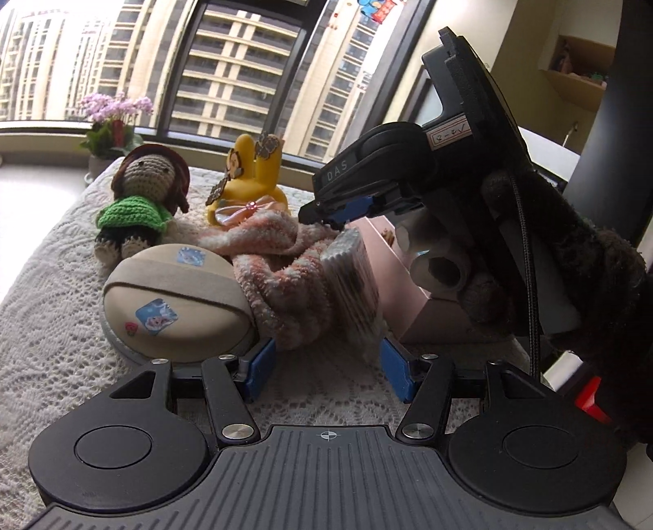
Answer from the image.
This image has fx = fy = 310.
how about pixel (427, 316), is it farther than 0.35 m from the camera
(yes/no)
no
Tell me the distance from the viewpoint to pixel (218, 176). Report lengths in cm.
It's roughly 42.2 cm from the lens.
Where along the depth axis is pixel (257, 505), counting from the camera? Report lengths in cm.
Its depth is about 3.7 cm.
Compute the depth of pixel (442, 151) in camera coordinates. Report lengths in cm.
That's 14.8 cm.
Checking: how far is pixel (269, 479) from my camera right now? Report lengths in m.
Somewhere near 0.043 m.
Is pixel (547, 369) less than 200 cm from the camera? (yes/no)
yes
